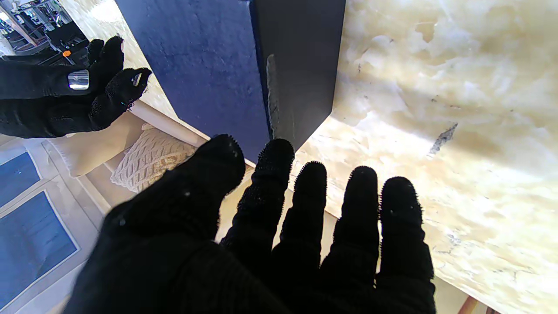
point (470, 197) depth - 20 cm.
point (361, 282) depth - 10 cm.
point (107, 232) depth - 6 cm.
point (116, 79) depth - 22 cm.
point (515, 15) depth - 11 cm.
